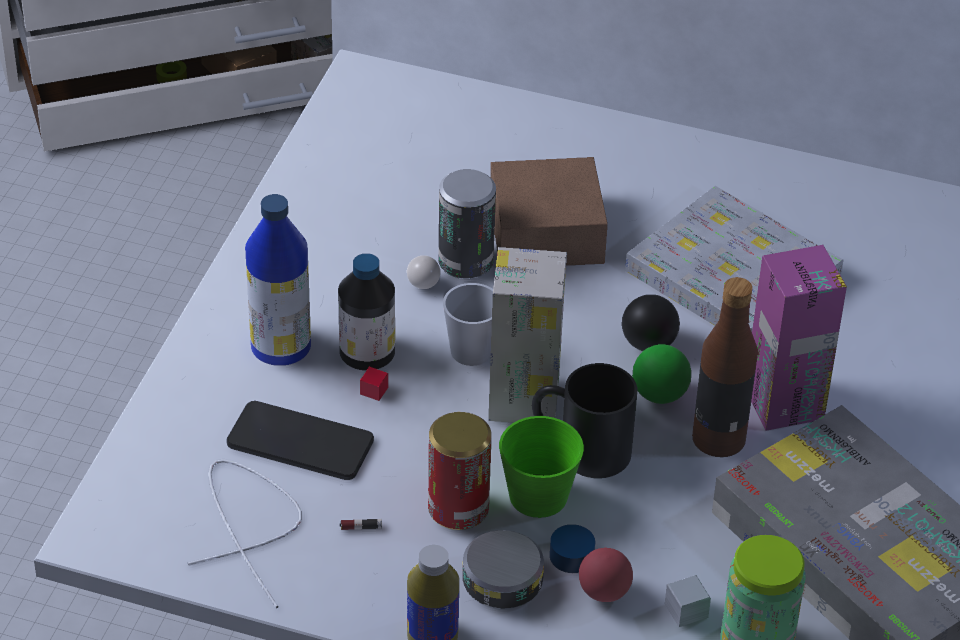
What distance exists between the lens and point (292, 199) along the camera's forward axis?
121.55 inches

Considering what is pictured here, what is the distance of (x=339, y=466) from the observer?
9.052 ft

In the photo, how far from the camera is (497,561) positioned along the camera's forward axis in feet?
8.632

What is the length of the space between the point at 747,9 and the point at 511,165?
34.3cm

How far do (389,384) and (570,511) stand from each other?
0.275m

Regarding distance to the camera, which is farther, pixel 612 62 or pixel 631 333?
pixel 612 62

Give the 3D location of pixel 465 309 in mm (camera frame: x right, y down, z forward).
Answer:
(-17, -12, 2892)

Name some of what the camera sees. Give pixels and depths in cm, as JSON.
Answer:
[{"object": "ball", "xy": [662, 374], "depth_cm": 280.4}]

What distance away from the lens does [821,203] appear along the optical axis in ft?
10.182

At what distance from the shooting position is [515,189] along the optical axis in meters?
3.011

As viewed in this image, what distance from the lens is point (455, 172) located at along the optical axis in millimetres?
2943

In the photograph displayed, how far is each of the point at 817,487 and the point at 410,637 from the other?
0.466 meters

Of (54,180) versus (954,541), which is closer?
(954,541)

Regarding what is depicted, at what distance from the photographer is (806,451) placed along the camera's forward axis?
2.722 metres

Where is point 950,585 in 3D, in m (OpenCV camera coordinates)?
(0.483, 0.273, 2.591)

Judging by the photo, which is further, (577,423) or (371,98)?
(371,98)

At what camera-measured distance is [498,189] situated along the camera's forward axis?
3.010 meters

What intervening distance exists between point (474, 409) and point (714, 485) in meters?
0.285
